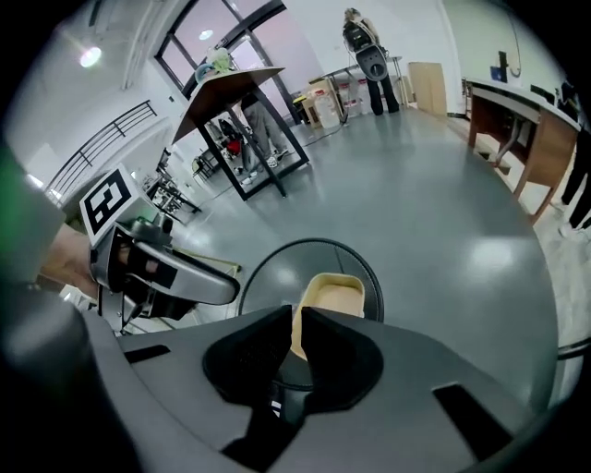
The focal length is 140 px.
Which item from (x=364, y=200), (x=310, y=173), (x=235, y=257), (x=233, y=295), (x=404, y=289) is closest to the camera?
(x=233, y=295)

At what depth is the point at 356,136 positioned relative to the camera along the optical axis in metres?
1.035

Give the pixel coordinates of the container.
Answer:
[334, 294]

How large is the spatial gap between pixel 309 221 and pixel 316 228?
0.062m

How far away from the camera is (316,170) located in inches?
35.86

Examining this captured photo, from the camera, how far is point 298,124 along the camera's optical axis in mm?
2481

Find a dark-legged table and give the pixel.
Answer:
(239, 138)

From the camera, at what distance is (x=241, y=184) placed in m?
1.023

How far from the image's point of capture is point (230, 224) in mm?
981

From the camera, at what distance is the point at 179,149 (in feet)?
9.982

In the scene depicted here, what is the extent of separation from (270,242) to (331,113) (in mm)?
1798

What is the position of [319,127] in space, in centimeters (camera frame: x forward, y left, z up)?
(168.4, -31.5, 161.2)

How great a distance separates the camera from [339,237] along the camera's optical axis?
530 millimetres

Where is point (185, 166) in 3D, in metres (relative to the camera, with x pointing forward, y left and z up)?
(3.441, 3.558, 2.307)

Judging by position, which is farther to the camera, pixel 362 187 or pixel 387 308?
pixel 362 187

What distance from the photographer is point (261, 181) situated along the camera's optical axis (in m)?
1.062

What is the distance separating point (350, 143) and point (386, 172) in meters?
0.569

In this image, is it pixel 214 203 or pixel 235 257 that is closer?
pixel 235 257

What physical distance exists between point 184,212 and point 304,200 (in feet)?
8.944
